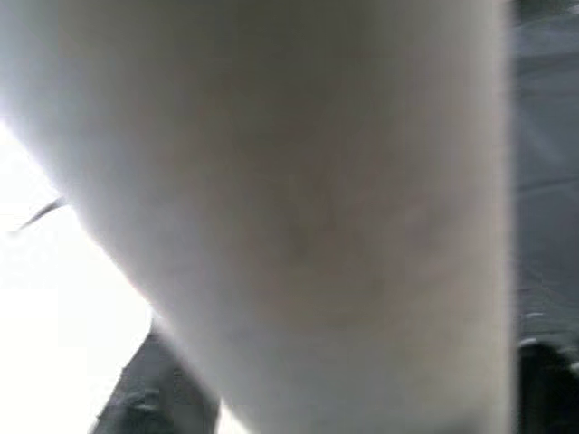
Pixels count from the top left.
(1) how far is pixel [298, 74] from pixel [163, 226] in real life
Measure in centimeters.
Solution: Around 2.8 centimeters
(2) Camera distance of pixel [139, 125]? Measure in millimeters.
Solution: Around 47 millimeters
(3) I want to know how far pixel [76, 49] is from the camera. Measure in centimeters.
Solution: Around 4.6 centimeters
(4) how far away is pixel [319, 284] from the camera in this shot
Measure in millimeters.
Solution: Around 55 millimeters
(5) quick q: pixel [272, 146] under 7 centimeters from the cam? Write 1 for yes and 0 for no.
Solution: 1
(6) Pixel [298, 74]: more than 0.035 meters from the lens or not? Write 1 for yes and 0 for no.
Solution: 1
